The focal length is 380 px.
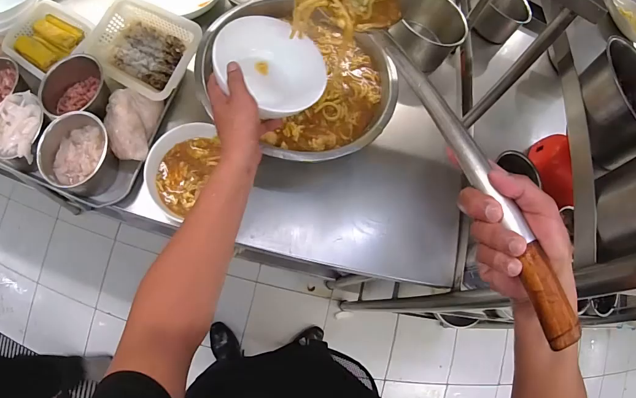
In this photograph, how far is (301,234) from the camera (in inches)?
26.24

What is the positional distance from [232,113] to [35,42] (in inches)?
23.40

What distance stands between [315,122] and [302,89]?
0.11 metres

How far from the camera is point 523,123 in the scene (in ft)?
2.80

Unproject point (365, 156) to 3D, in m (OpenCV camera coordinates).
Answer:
(0.091, -0.081, 0.712)

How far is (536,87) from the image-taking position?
2.976 feet

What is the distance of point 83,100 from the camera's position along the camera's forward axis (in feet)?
2.03

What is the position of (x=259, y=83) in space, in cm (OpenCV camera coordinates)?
(-8.9, -17.5, 55.1)

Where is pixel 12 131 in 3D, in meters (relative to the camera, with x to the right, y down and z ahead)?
(-0.551, -0.107, 0.508)

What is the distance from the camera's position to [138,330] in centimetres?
32.3

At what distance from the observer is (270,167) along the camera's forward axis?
0.68 m

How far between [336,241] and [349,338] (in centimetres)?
92.7

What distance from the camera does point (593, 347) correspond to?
1664mm

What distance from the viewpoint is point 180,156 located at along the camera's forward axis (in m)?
0.63

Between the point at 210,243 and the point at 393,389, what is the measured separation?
1324mm

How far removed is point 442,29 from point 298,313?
3.744ft

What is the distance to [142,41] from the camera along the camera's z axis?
66.1cm

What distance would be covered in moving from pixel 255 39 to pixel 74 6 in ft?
1.95
